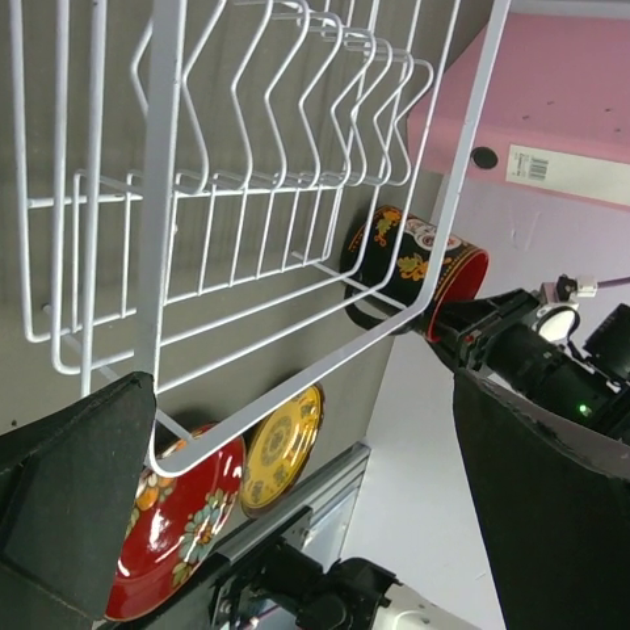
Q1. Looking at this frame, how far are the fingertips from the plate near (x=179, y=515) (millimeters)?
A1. about 314 millimetres

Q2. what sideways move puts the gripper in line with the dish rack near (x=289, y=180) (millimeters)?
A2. left: 10 millimetres

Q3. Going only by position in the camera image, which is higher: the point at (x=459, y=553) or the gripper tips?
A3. the gripper tips

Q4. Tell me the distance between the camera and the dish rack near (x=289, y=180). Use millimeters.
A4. about 394 millimetres

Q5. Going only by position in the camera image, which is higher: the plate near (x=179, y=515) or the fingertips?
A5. the fingertips

